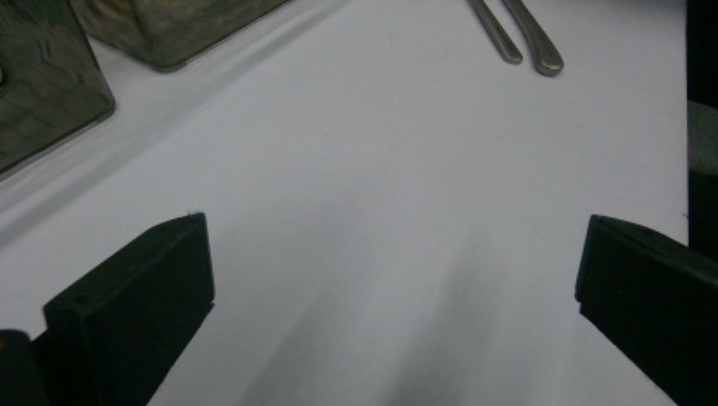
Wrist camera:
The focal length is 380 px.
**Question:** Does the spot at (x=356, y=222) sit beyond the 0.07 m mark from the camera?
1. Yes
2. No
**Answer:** 1

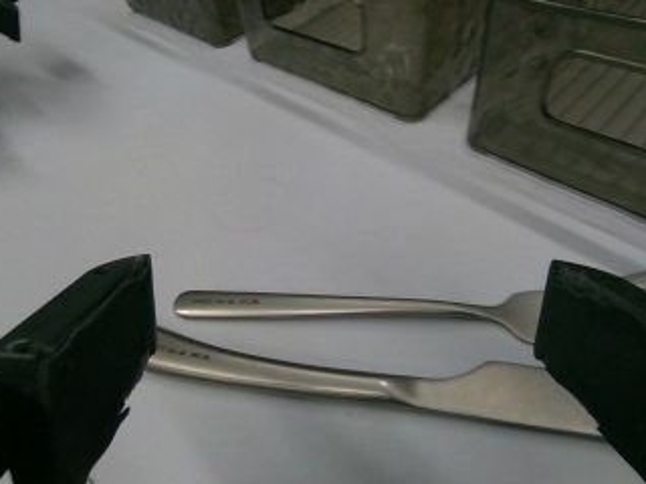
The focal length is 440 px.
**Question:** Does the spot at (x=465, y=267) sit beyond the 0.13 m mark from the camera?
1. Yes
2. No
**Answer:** 1

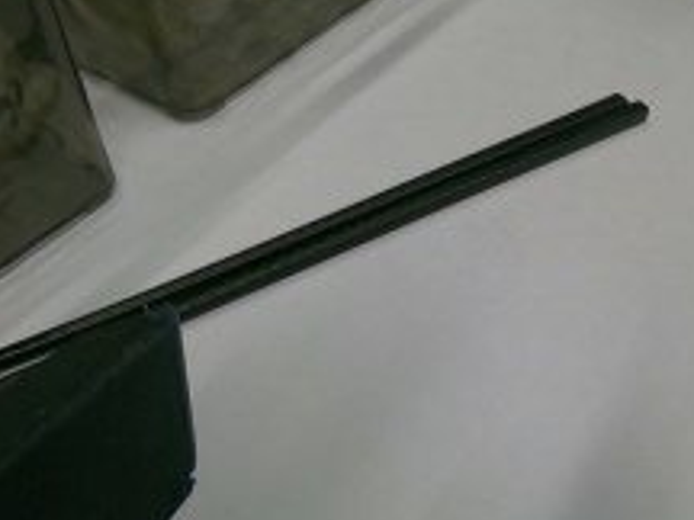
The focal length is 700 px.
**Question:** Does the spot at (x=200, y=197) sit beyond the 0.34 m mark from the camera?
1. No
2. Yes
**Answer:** 1

